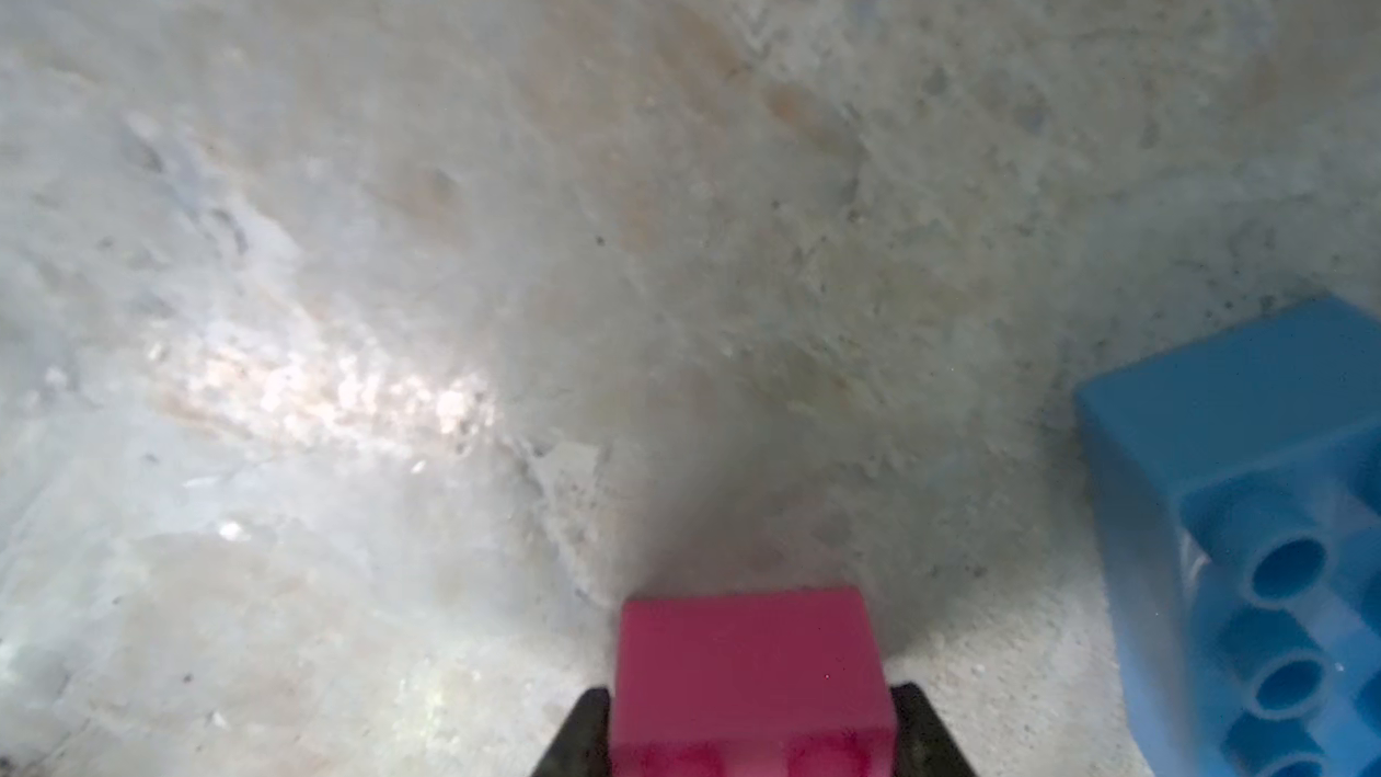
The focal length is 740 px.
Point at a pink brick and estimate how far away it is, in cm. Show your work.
Position in the image: (750, 724)
Edge pixels: (613, 776), (890, 759)
Size in the image = √((890 − 613)² + (776 − 759)²) = 278 px
Physical size ≈ 3.1 cm
Distance from the camera = focal length × physical size ÷ size in the image = 740 × 3.1 ÷ 278 = 8.3 cm
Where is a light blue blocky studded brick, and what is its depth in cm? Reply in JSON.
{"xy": [1298, 491], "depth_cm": 7.2}
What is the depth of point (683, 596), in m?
0.10
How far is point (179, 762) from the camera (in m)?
0.10
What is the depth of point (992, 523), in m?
0.10
